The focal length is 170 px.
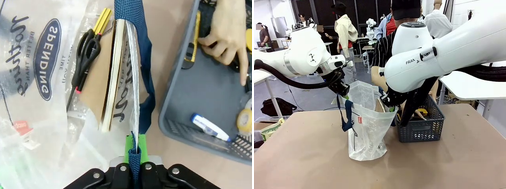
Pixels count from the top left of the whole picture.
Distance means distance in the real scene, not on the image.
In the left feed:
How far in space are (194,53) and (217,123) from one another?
0.529ft

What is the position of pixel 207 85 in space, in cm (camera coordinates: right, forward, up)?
(17.5, 32.8, 2.0)

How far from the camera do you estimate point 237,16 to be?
0.212m

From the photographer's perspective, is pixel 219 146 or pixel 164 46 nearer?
pixel 219 146

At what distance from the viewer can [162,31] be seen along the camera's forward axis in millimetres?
333

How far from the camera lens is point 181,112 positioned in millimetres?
333

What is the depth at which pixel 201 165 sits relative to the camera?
0.331 m

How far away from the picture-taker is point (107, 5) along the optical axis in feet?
1.123

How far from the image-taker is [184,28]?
0.329m

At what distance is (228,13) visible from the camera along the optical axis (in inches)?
8.46

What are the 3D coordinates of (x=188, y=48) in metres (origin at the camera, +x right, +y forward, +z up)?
(0.128, 0.313, 0.095)

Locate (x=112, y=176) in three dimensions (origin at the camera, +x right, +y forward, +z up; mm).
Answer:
(-8, 92, -50)

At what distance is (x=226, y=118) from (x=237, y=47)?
16.5cm

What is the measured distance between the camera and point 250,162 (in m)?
0.203

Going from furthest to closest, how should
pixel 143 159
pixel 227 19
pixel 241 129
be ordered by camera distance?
1. pixel 241 129
2. pixel 227 19
3. pixel 143 159

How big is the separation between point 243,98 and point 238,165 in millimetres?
166

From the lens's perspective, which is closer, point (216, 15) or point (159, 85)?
point (216, 15)

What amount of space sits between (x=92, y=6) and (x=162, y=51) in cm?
18.6

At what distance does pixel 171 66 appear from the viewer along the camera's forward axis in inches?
13.14

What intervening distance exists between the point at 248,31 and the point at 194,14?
20.9cm

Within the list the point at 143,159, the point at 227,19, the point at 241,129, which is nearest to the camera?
the point at 143,159

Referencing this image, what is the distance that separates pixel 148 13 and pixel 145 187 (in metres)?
0.346

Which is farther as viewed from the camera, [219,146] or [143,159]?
[219,146]
